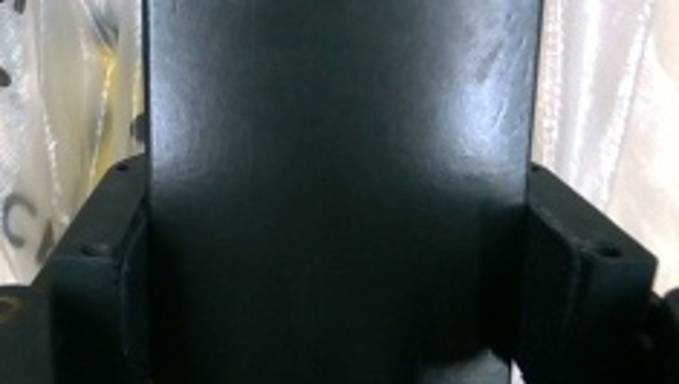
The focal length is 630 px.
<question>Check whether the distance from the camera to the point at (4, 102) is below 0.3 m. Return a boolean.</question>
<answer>true</answer>
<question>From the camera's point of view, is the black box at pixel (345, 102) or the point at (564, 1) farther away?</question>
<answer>point at (564, 1)</answer>
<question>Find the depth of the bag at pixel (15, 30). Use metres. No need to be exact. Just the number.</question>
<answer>0.17</answer>
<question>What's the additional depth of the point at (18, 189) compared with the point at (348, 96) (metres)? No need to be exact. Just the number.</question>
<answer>0.10</answer>
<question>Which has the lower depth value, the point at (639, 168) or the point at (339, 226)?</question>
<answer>point at (339, 226)</answer>
